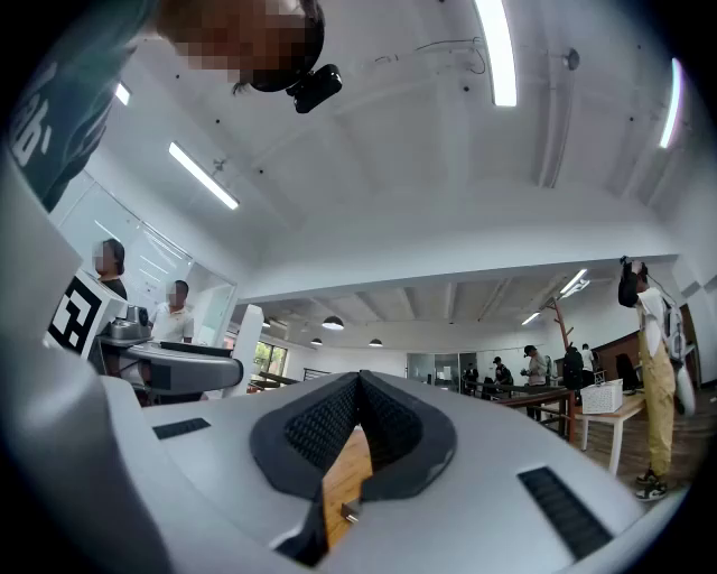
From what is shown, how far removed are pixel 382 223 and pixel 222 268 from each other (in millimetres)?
2933

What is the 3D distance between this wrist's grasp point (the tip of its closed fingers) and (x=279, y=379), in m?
2.187

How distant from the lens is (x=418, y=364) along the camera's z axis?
21.440 ft

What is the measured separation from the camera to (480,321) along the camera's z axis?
5565 millimetres

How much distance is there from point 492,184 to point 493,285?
3.033m

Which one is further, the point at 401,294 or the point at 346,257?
the point at 401,294

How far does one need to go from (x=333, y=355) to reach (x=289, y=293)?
238.60 inches

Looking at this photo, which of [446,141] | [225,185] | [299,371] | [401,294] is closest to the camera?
[446,141]

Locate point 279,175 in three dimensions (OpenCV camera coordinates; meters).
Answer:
(-1.272, -1.769, 2.293)

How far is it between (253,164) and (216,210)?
125.6 cm

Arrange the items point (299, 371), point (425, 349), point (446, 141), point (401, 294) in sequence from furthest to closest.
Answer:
point (299, 371)
point (425, 349)
point (401, 294)
point (446, 141)

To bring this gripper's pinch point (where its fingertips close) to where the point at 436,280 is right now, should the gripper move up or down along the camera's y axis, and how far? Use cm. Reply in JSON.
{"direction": "up", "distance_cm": 10.6}

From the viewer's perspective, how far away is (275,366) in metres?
6.513

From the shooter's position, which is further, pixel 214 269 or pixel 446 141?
pixel 214 269

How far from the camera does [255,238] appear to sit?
335.6 cm

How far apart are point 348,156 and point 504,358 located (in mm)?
7451

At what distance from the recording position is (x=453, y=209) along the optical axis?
5.987 ft

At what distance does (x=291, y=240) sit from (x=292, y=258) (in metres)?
0.500

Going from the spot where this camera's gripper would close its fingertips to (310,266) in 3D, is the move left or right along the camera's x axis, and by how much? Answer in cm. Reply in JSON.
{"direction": "left", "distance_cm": 68.9}

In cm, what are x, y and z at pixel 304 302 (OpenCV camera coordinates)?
(-195.5, 57.1, 586.9)

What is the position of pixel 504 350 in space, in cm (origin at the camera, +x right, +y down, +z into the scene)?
(528.2, 233.4, 484.6)

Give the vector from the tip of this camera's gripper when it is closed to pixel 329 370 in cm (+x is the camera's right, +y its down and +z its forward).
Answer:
(-132.6, 380.1, 713.3)

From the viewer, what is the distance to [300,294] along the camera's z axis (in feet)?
7.607

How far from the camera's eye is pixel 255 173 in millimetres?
2201

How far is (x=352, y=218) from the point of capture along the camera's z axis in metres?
2.499

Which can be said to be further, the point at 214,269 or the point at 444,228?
the point at 214,269

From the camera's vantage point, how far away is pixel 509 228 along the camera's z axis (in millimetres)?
1418
